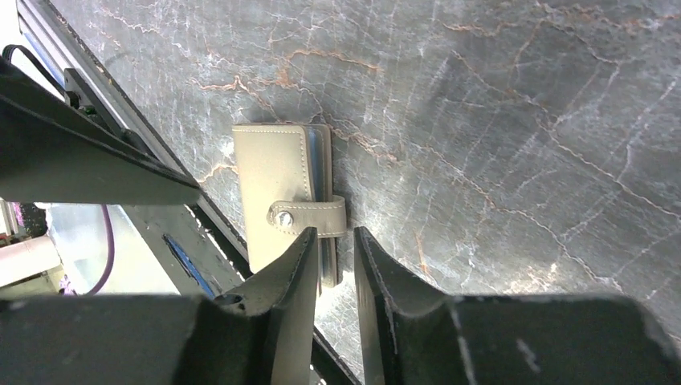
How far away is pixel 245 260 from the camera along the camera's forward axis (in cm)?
30.1

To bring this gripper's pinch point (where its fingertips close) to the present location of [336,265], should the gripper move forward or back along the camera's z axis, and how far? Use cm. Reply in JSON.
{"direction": "forward", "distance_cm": 6.8}

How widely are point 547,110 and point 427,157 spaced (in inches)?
2.05

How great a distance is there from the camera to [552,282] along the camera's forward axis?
0.142 meters

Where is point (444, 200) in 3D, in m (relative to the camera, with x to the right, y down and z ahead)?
(0.050, 0.003, 0.163)

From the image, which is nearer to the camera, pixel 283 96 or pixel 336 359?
pixel 283 96

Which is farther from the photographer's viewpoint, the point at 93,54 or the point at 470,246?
the point at 93,54

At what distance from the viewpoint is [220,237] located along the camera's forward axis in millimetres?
312

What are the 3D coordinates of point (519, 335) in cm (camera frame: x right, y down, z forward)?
(1.6, 1.3, 3.1)

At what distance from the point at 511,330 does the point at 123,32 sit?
1.339ft

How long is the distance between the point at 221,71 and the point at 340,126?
11.3 centimetres

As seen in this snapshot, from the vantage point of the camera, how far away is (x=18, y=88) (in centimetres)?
10.9

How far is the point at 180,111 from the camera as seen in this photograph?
0.298m

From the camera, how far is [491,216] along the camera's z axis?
0.151 meters

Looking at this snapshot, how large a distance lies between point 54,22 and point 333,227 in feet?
1.588

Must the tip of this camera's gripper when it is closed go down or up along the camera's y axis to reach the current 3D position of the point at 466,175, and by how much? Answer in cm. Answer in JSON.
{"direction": "up", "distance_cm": 2.5}

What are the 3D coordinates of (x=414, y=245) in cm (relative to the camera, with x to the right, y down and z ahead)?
(3.9, 2.7, 18.0)

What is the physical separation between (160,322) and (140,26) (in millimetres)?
357

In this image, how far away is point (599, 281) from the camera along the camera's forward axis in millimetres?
131

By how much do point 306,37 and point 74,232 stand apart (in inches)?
26.83

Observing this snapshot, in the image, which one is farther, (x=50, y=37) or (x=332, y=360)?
(x=50, y=37)

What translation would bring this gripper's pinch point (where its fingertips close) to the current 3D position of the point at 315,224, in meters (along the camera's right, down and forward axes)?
(-0.012, 0.000, 0.046)

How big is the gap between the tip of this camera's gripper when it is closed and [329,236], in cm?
4.9

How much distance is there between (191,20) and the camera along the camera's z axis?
255mm

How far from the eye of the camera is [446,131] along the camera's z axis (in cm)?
15.5

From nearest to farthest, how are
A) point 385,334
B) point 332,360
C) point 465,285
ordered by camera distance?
point 385,334, point 465,285, point 332,360

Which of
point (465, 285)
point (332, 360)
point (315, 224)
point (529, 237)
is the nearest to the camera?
point (529, 237)
